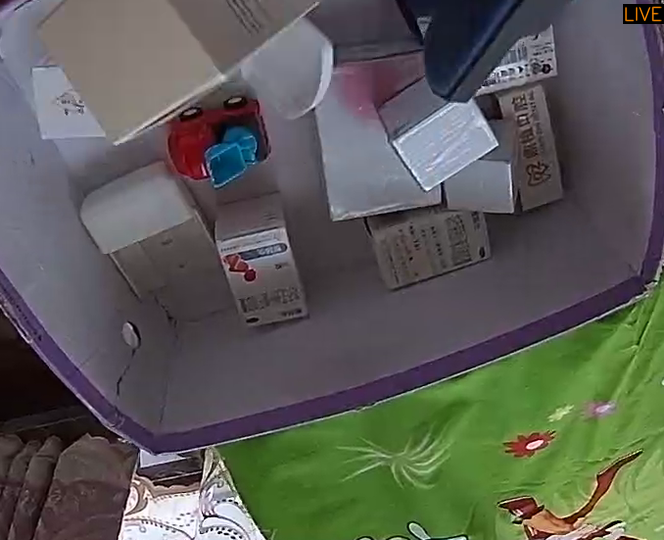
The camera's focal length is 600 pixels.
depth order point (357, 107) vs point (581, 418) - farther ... point (581, 418)
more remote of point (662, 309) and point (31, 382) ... point (31, 382)
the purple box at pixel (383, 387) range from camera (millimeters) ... 314
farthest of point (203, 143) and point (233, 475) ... point (233, 475)
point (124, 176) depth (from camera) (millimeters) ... 329
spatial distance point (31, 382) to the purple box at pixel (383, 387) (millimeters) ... 992
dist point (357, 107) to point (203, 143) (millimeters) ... 82
